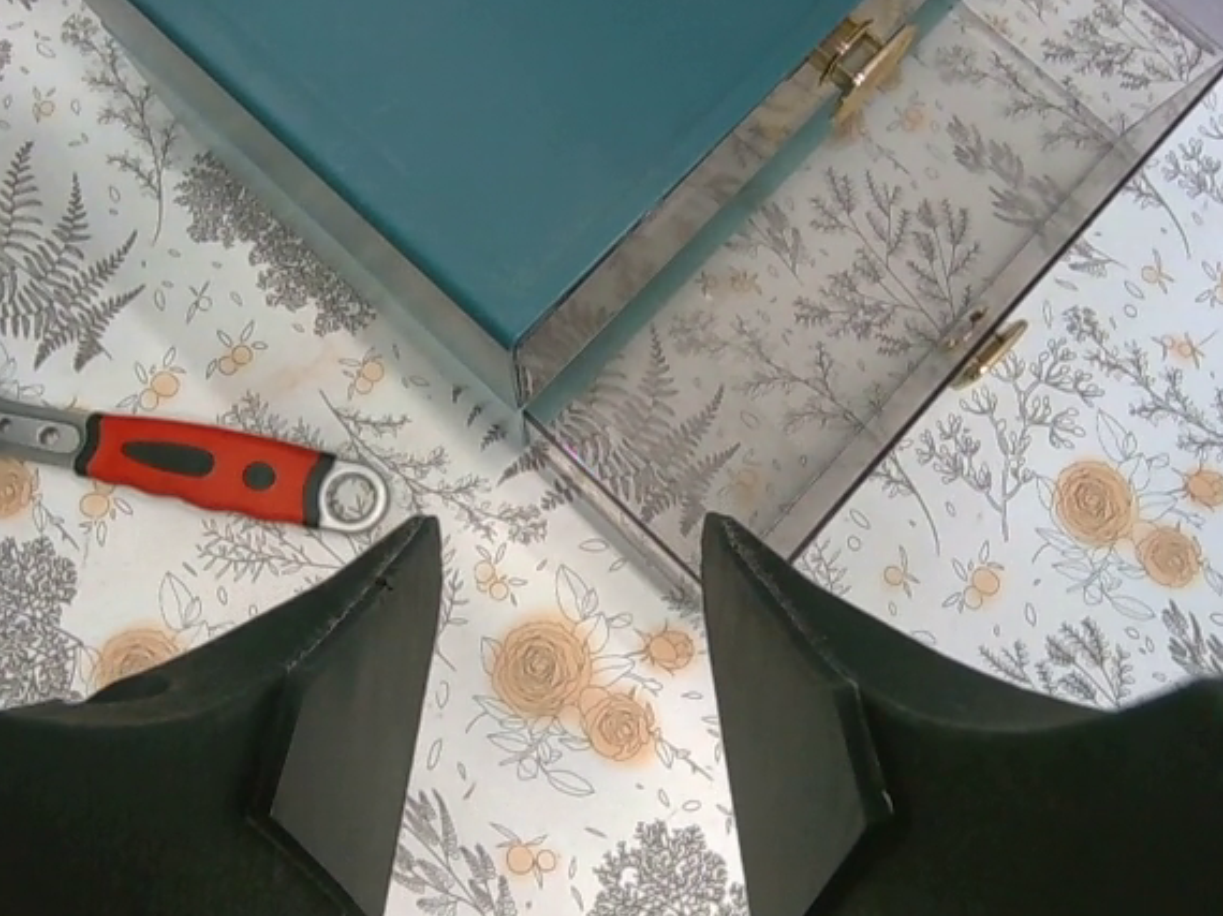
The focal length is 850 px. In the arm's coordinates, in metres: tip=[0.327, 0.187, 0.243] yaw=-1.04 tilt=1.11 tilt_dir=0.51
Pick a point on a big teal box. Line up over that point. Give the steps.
Big teal box: at (488, 99)
Spot straight below the gripper: (556, 591)
Gap right in the image ≈ -0.021 m
Gap up in the image ≈ 0.130 m
Image right, in the arm's axes = (cos(yaw), sin(yaw)) = (cos(-1.04), sin(-1.04)) = (0.506, -0.862)
Image up, in the arm's axes = (-sin(yaw), cos(yaw)) = (0.862, 0.506)
Move = gap right × image right + gap up × image up = -0.021 × (0.506, -0.862) + 0.130 × (0.862, 0.506) = (0.101, 0.084) m
Goal = tip + move = (0.327, 0.187) + (0.101, 0.084) = (0.428, 0.271) m
Distance to move = √(0.101² + 0.084²) = 0.131 m
Lined up already (within 0.02 m)? 0.131 ≥ 0.02, so no
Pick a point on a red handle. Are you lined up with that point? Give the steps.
Red handle: at (213, 468)
Spot straight below the gripper: (556, 591)
Gap right in the image ≈ -0.148 m
Gap up in the image ≈ 0.051 m
Image right, in the arm's axes = (cos(yaw), sin(yaw)) = (cos(-1.04), sin(-1.04)) = (0.506, -0.862)
Image up, in the arm's axes = (-sin(yaw), cos(yaw)) = (0.862, 0.506)
Move = gap right × image right + gap up × image up = -0.148 × (0.506, -0.862) + 0.051 × (0.862, 0.506) = (-0.031, 0.153) m
Goal = tip + move = (0.327, 0.187) + (-0.031, 0.153) = (0.296, 0.340) m
Distance to move = √((-0.031)² + 0.153²) = 0.156 m
Lined up (within 0.02 m)? 0.156 ≥ 0.02, so no
